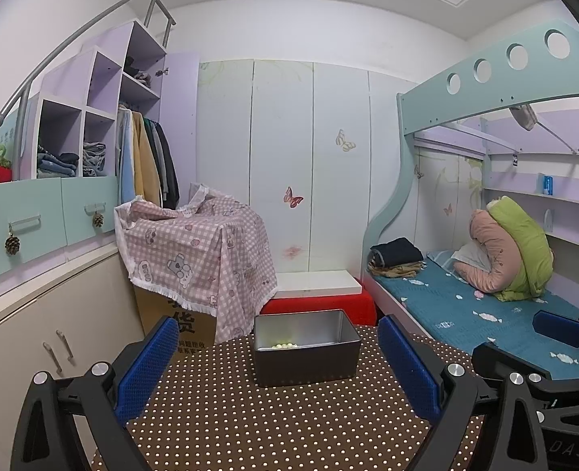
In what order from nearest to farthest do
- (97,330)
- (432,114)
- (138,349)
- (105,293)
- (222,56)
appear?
1. (138,349)
2. (97,330)
3. (105,293)
4. (432,114)
5. (222,56)

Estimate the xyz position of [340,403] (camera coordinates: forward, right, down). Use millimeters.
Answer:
(267, 68, 216)

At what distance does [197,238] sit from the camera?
839 mm

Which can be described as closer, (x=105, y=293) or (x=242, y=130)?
(x=105, y=293)

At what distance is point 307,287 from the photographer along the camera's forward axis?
4.735 feet

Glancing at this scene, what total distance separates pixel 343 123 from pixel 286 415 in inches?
65.46

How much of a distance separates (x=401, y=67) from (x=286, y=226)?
1563mm

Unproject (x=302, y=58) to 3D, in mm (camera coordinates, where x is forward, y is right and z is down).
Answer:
(1431, 105, -1242)

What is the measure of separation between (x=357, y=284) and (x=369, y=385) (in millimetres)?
1202

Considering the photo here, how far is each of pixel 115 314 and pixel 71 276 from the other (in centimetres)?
28.1

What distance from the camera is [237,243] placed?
39.34 inches

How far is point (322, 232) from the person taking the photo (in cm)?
167.7

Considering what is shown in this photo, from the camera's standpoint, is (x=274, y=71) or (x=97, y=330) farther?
(x=274, y=71)

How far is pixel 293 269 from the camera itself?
1710 mm

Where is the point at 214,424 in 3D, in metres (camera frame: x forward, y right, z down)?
(0.225, -0.087, 0.225)

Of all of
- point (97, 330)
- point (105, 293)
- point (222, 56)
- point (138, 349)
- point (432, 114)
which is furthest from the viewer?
point (222, 56)

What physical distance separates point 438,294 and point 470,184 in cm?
114.7

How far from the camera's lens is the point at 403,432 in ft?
0.664

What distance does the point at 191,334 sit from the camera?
0.942 meters

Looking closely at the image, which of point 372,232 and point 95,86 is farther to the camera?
point 372,232

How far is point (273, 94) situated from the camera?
146.9 centimetres

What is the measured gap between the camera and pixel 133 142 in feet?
3.136

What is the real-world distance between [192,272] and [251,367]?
0.569m
